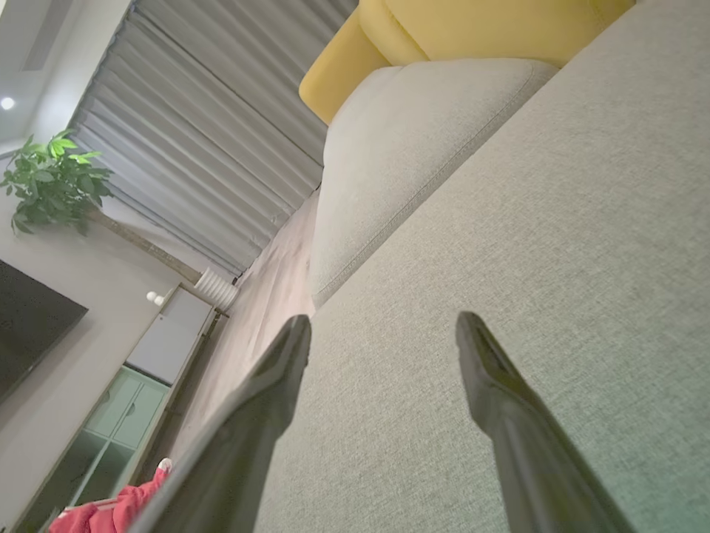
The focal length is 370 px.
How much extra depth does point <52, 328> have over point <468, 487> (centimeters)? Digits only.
226.8
